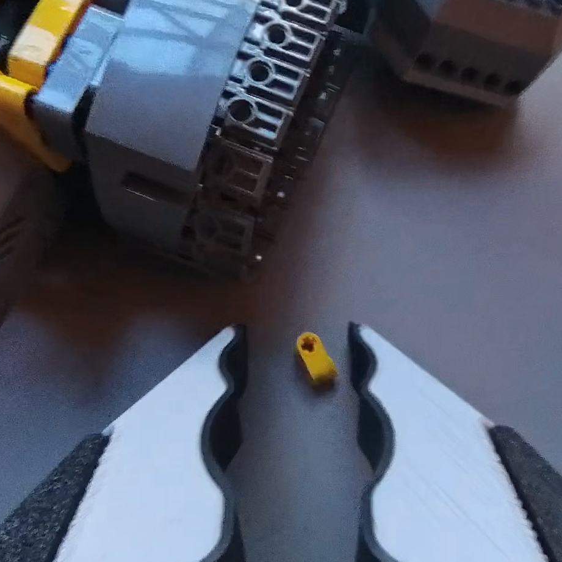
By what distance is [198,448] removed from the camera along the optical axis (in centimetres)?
8.6

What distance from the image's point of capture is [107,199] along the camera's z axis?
122 mm

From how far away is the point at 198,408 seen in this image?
0.320 feet

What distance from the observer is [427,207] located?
0.176 m

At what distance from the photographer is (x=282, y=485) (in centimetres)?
13.6

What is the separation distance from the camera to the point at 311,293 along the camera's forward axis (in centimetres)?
16.2

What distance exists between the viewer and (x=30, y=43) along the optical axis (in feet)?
0.388
